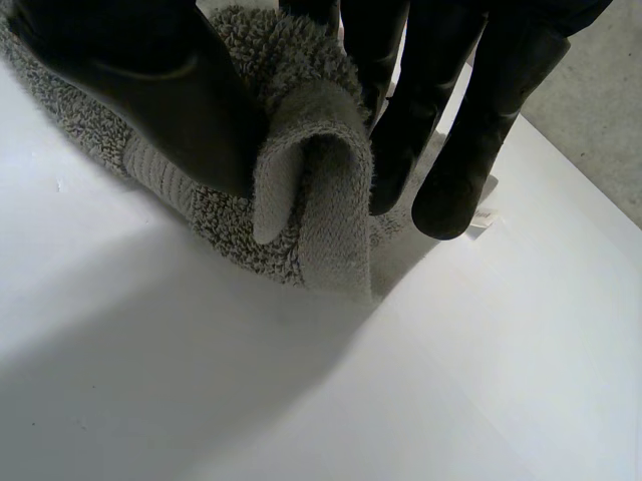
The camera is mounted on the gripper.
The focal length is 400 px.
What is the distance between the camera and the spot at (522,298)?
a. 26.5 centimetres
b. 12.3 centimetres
a
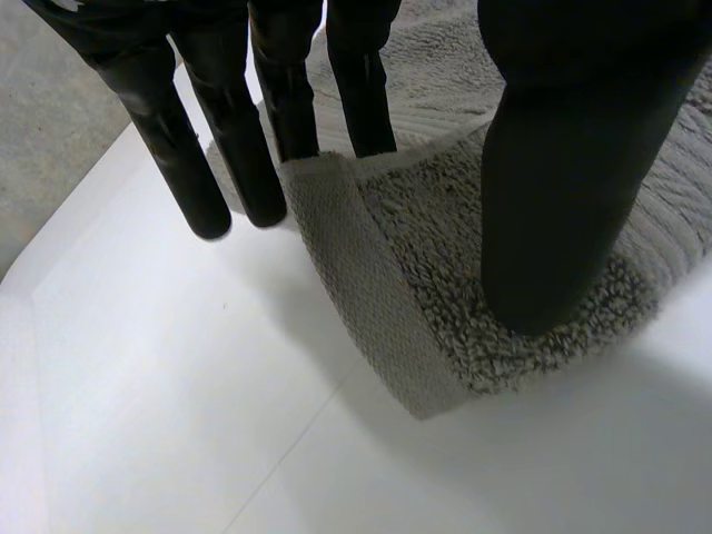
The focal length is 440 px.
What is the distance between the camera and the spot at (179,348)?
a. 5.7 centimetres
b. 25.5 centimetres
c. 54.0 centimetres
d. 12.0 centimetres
b
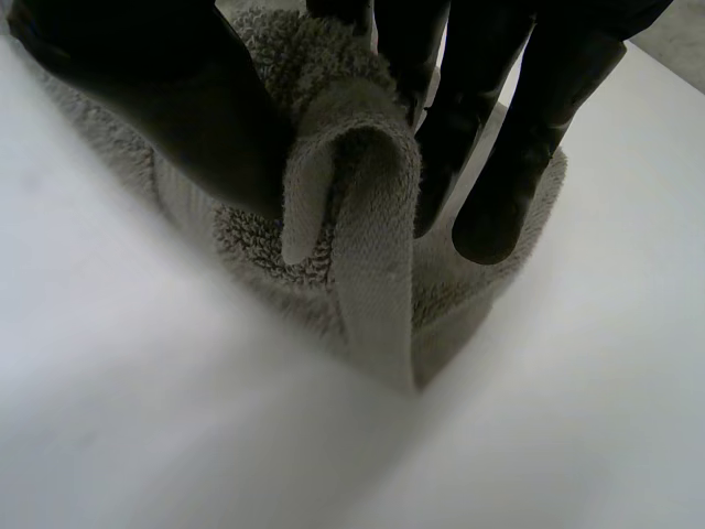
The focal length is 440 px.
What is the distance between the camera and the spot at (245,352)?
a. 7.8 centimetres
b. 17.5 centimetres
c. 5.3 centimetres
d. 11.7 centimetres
b
